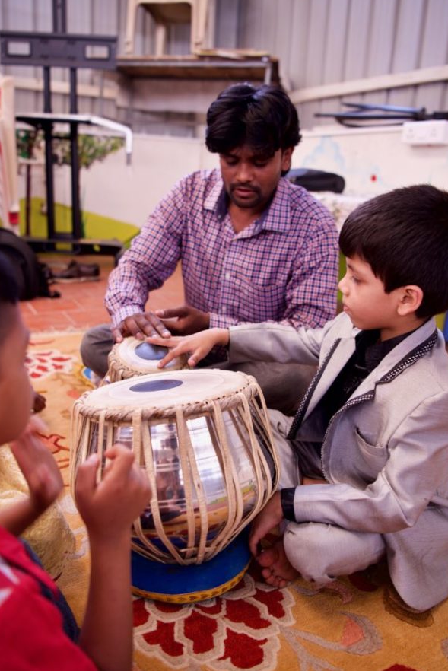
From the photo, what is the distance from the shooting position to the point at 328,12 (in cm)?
511

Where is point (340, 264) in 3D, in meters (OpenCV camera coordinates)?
(0.65, -0.39, 3.18)

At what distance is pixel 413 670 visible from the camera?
106cm

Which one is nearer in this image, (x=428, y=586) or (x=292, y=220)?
(x=428, y=586)

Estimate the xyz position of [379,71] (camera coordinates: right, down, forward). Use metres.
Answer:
(1.24, -2.11, 4.60)

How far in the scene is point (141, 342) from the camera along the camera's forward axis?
4.88ft

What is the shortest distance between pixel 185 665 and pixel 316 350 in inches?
32.5

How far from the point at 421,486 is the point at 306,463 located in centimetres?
45

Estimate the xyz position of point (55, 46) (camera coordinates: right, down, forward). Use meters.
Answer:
(-1.20, -2.05, 4.12)

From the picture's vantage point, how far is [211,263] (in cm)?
198

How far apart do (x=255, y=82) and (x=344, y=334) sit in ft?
14.7

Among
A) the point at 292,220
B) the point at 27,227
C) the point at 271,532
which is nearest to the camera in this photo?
the point at 271,532

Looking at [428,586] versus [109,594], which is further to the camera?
[428,586]

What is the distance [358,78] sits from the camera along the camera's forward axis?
15.8 ft

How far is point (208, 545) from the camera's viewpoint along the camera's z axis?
1.13 meters

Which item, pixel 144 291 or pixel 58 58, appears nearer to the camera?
pixel 144 291

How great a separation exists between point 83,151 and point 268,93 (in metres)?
4.23

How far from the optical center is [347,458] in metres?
1.29

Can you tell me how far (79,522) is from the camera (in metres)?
1.47

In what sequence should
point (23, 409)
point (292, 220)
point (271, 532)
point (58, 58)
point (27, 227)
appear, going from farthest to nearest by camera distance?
point (27, 227), point (58, 58), point (292, 220), point (271, 532), point (23, 409)

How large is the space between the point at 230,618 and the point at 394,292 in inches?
29.9

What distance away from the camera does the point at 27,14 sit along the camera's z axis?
589 centimetres

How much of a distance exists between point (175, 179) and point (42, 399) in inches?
154
